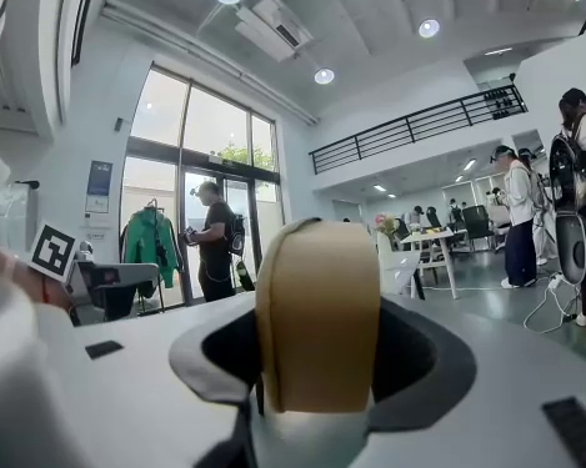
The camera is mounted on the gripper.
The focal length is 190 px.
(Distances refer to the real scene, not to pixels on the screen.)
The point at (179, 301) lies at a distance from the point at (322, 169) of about 15.3 feet.
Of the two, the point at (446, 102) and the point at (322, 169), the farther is the point at (322, 169).
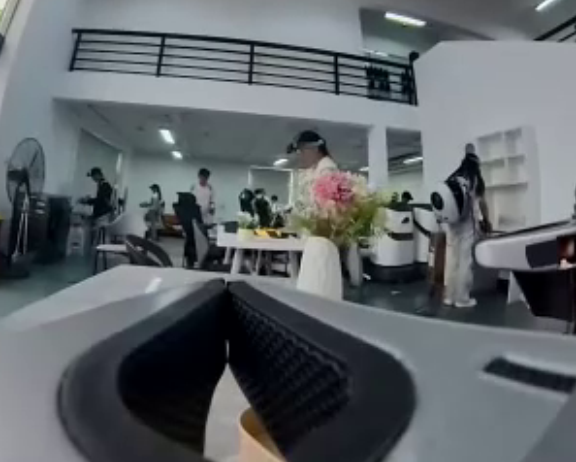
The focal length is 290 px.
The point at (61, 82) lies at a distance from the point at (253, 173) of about 15.0 feet.
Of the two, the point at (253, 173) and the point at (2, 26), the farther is the point at (253, 173).
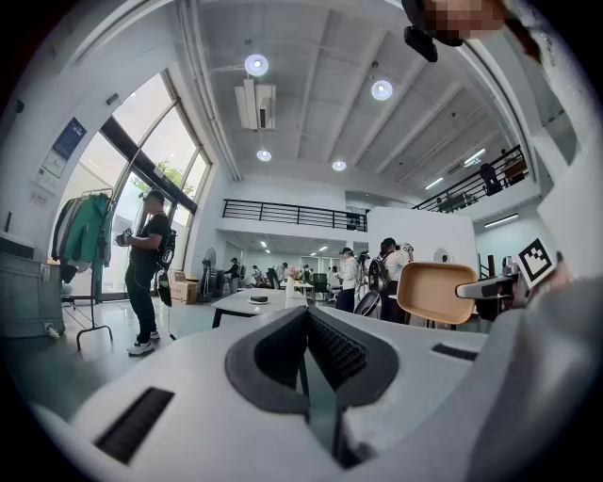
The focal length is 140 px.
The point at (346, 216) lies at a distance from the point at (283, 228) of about 8.6 feet.
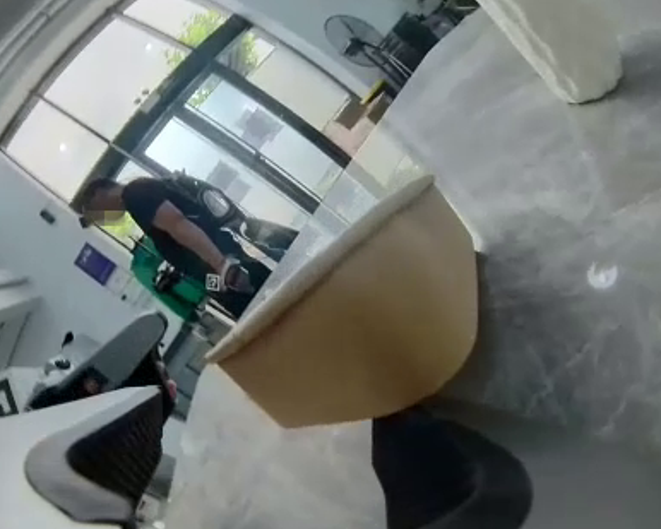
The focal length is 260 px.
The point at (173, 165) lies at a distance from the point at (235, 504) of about 10.3 feet.
